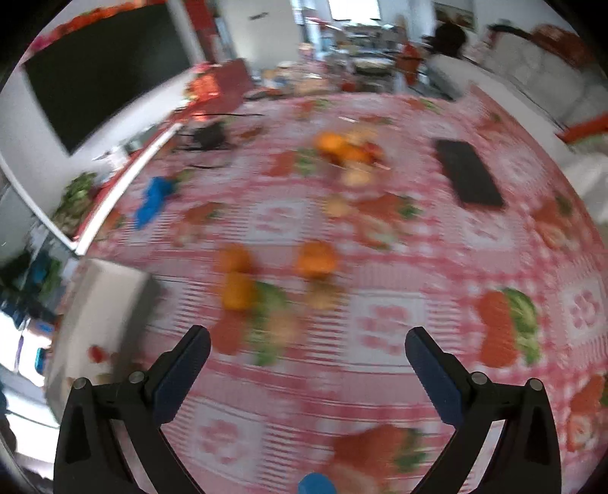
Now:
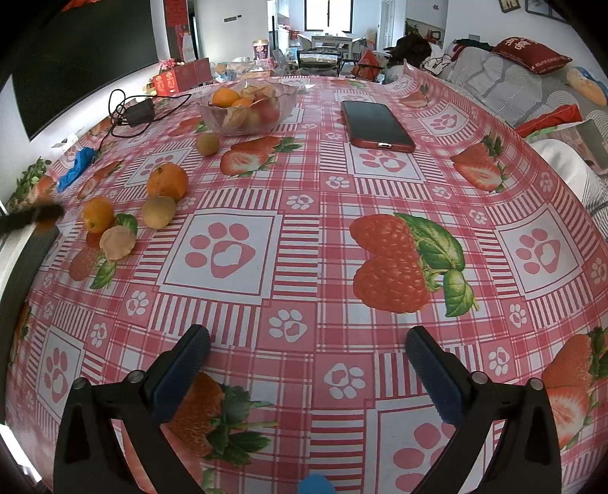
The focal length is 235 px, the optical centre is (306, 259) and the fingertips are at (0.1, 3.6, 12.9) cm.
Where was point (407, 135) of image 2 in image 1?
[496, 187]
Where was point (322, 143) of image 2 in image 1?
[435, 204]
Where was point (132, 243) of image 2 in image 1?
[289, 320]
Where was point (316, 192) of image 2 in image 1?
[446, 270]
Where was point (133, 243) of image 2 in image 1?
[290, 319]
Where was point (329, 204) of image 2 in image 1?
[457, 282]
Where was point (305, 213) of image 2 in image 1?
[443, 293]
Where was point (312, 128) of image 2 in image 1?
[420, 183]
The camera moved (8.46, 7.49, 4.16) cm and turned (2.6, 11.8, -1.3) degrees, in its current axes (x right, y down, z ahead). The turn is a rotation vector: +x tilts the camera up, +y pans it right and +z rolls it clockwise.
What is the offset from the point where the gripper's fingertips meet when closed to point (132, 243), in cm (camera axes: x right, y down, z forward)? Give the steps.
Same point in image 1: (289, 320)
Lens distortion: too large to triangulate
Estimated depth ≈ 14.1 cm
Right of the camera ≈ -13.1 cm
Down from the camera ≈ -1.2 cm
From the fingertips = (right, down, depth) - fingertips = (-13.1, -1.2, 14.1) - (0.1, 3.6, 12.9) = (-13.2, -4.8, 1.2) cm
Is that point where the fingertips would close? no
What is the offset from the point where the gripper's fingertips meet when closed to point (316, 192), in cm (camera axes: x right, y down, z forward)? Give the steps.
Same point in image 1: (446, 270)
Lens distortion: significant, but it mostly cancels in the depth
Corrected for the turn = (446, 270) rotated by (-2.6, -11.8, 1.3) degrees = (387, 282)
Parallax in y = 282 - 192 = 90 px
Pixels from centre = 282 - 259 = 23 px
Depth = (focal length * move down - pixels from centre * move ahead) / parallax = (235 * 7.49 - 23 * 4.16) / 90 = (1760.15 - 95.68) / 90 = 1664.47 / 90 = 18.5 cm
Right of the camera ≈ 0.8 cm
Down from the camera ≈ -5.4 cm
From the fingertips = (right, down, depth) - fingertips = (0.8, -5.4, 18.5) - (0.1, 3.6, 12.9) = (0.7, -9.0, 5.6) cm
Is that point where the fingertips would close? no
